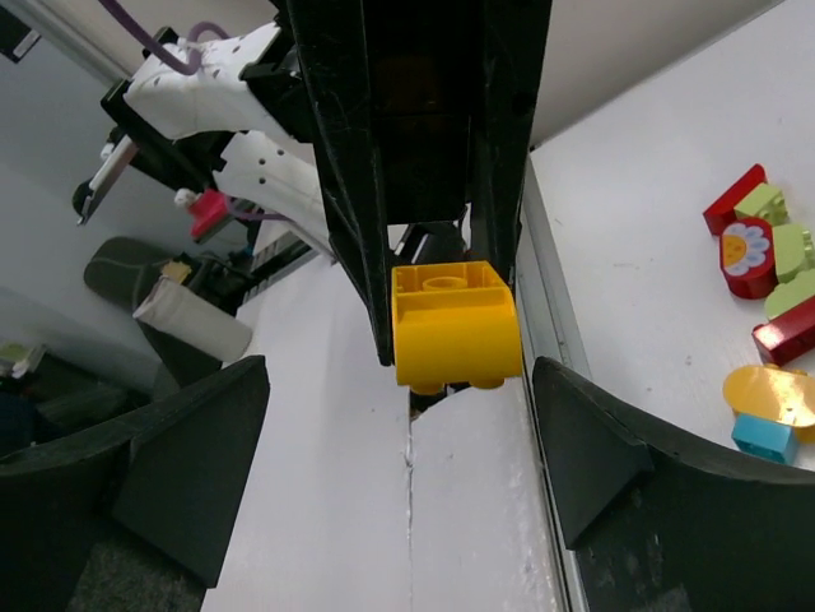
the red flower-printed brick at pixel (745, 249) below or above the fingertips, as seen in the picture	Above
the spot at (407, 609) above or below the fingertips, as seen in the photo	Below
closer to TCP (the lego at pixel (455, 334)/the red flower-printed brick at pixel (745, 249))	The lego
